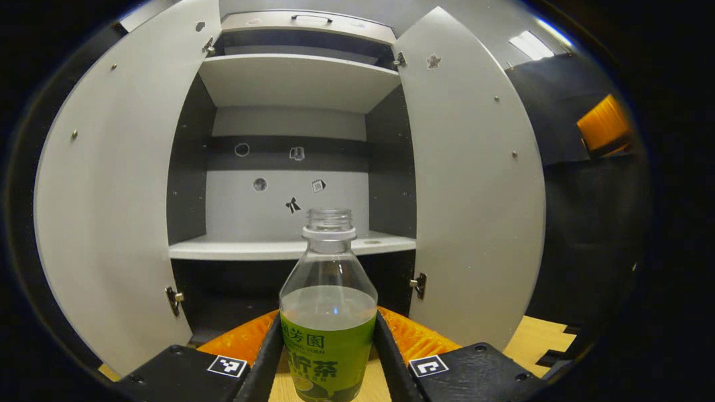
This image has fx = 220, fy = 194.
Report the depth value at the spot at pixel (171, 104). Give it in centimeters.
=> 20.6 centimetres.
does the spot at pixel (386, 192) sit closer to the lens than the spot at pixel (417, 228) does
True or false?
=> false
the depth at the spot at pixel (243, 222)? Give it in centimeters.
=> Roughly 53.1 centimetres.
